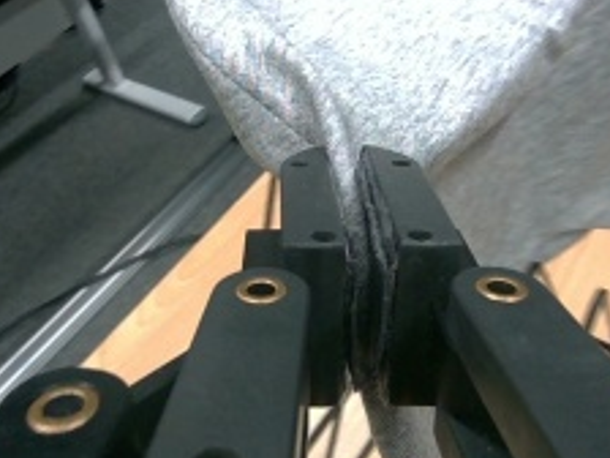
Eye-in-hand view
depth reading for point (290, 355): 2.6 in
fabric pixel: (434, 31)
